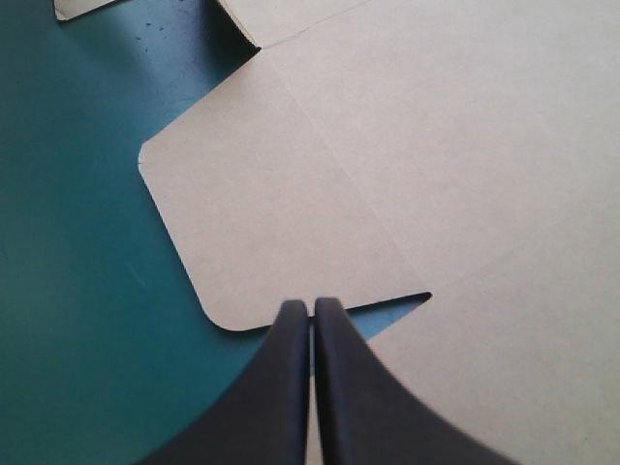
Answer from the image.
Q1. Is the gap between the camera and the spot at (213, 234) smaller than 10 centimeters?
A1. no

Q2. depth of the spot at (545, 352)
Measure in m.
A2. Seen from the camera, the spot at (545, 352) lies at a depth of 0.221 meters.

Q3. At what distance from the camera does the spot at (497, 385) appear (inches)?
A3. Measured from the camera, the spot at (497, 385) is 8.5 inches away.

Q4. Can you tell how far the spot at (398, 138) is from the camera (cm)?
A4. In this image, the depth of the spot at (398, 138) is roughly 27.4 centimeters.

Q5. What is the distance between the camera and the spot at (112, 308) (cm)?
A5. The distance between the lens and the spot at (112, 308) is 23.9 centimeters.

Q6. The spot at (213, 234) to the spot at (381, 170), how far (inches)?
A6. The direct distance between the spot at (213, 234) and the spot at (381, 170) works out to 3.9 inches.

